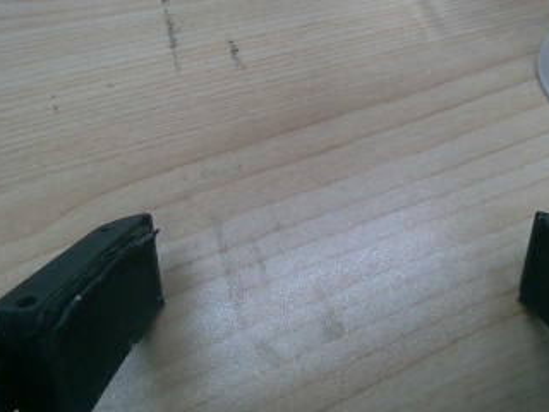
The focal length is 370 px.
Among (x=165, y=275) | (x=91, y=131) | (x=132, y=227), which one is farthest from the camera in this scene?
(x=91, y=131)

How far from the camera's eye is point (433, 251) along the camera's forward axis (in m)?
0.100

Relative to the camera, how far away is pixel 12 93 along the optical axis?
0.440ft

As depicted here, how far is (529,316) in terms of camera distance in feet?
0.298

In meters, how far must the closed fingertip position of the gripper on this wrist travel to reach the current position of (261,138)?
0.037

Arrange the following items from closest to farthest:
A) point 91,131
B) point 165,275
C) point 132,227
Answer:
point 132,227 < point 165,275 < point 91,131

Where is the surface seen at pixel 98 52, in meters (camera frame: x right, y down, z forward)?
(-0.064, -0.056, 0.141)

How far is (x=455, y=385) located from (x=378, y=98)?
8.9 cm

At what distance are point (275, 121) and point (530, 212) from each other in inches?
3.24

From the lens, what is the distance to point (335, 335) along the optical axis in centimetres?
9.3

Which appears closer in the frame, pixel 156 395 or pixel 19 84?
pixel 156 395

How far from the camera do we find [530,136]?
0.114 meters

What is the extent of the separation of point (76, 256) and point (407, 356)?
0.250 ft

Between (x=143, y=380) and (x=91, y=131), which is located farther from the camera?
(x=91, y=131)

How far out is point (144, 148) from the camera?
121 millimetres

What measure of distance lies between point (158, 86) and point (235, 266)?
0.072m

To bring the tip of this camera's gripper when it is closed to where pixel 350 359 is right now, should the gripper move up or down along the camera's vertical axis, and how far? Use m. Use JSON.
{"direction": "down", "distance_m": 0.030}

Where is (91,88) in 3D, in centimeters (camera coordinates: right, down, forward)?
(-6.3, -4.1, 13.3)

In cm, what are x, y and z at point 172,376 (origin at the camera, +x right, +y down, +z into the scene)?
(-2.4, 4.1, 9.2)

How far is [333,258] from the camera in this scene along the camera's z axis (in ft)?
0.333

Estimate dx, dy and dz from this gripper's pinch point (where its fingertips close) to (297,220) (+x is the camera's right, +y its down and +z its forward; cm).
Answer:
(-1.1, -0.3, -0.6)

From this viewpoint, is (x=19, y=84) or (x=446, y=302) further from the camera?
(x=19, y=84)

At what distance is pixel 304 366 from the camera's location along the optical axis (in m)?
0.090

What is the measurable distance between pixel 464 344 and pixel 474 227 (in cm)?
3.3

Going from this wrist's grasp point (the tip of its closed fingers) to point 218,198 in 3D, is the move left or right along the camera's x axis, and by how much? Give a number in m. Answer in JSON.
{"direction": "left", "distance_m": 0.034}

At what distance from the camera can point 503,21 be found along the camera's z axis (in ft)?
0.450

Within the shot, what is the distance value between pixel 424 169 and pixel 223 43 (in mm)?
86
